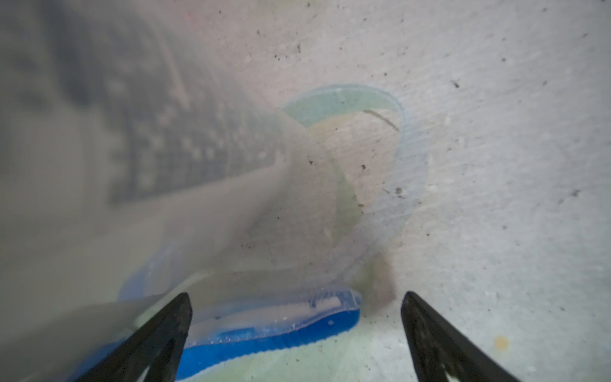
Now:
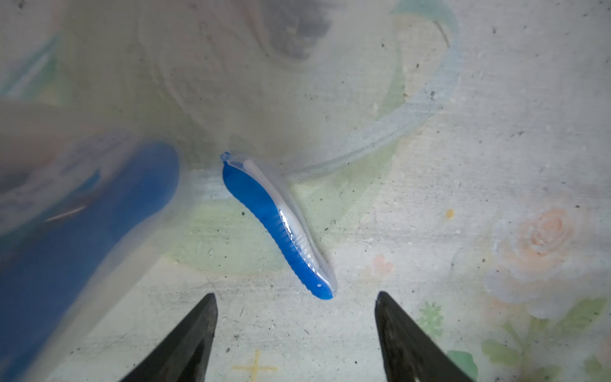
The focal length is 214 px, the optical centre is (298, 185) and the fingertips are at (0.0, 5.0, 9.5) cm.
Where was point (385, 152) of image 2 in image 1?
[361, 281]
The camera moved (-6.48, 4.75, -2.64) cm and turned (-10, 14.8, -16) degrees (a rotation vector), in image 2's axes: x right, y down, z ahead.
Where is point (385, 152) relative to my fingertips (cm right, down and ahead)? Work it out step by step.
In image 1: (361, 281)
Lens distortion: small
Without the rotation = (361, 281) rotated by (10, -14.8, 16) degrees = (281, 242)
Shift in x = 281 - 385 = -104 px
Pixels from centre = 281 - 298 = -17 px
Depth = (focal length · move right - pixels from centre · move ahead) / shift = (214 · (-6.48) - (-17) · (-2.64)) / (-104) = (-1386.72 - 44.88) / (-104) = -1431.6 / (-104) = 13.8 cm
Right of the camera = (x - centre x) · depth / focal length = (385 - 298) · 13.8 / 214 = 5.6 cm
Down from the camera = (y - centre y) · depth / focal length = (152 - 185) · 13.8 / 214 = -2.1 cm
Offset = (right, down, depth) - fingertips = (5.6, -2.1, 13.8) - (0.0, 5.0, 9.5) = (5.6, -7.1, 4.3) cm
Would the fingertips close on that exact spot? no
